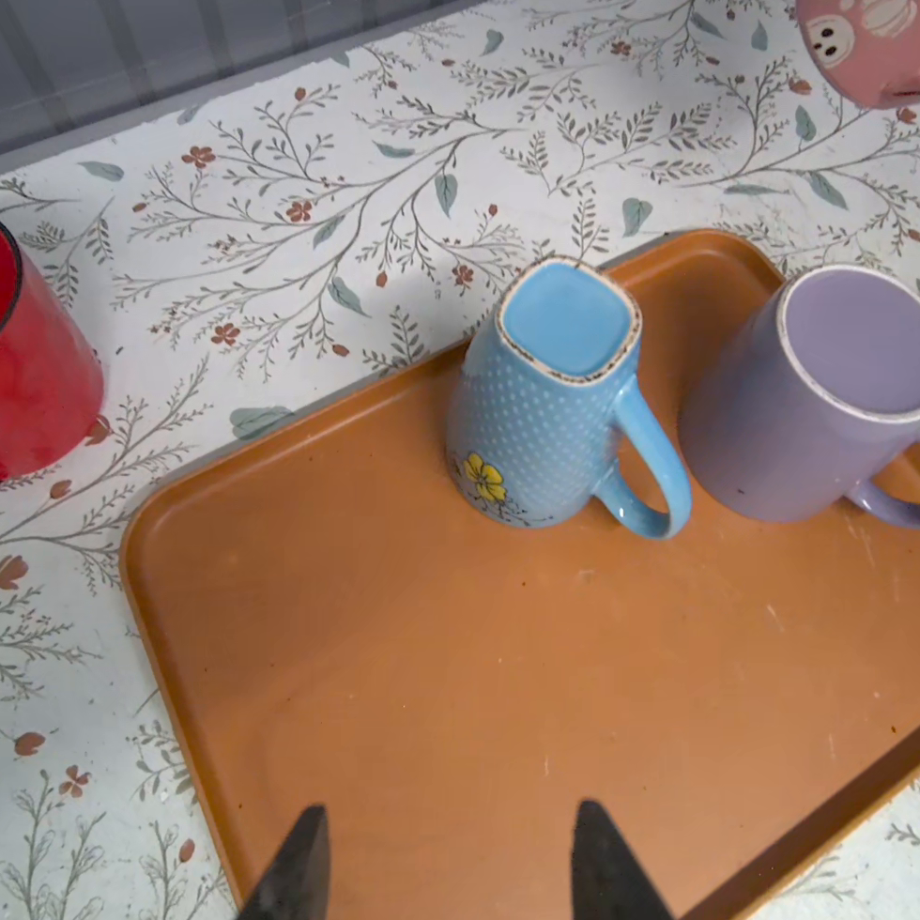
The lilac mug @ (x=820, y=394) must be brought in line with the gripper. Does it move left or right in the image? Left
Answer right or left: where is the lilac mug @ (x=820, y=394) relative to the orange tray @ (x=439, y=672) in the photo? Right
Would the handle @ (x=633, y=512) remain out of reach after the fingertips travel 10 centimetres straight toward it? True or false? True
